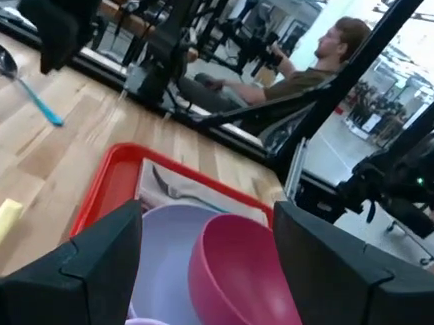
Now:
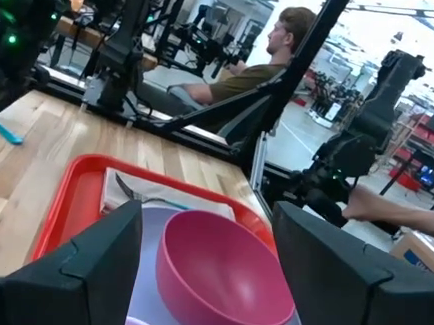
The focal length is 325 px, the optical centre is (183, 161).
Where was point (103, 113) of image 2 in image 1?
[143, 102]
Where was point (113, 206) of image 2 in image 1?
[146, 199]
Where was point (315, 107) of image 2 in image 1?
[352, 116]
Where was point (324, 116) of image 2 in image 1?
[361, 127]
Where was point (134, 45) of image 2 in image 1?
[182, 36]
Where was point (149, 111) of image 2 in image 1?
[188, 105]
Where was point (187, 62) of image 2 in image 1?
[227, 58]
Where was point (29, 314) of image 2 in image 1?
on the gripper
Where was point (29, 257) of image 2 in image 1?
[62, 241]
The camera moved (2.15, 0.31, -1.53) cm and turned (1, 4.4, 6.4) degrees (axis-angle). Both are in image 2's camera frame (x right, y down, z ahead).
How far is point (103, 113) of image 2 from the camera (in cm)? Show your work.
Same point in image 1: (143, 102)
Lens distortion: small
Corrected for the turn = (143, 102) rotated by (-1, -4.4, -6.4) degrees = (111, 113)
Parallax in x = 111 - 103 = 8 px, too small to triangulate
Depth ≈ 73.6 cm
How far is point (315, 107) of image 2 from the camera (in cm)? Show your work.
Same point in image 1: (352, 116)
Lens distortion: small
Corrected for the turn = (352, 116) rotated by (-1, -4.4, -6.4) degrees = (316, 107)
Parallax in x = 316 - 315 = 1 px, too small to triangulate
Depth ≈ 491.5 cm
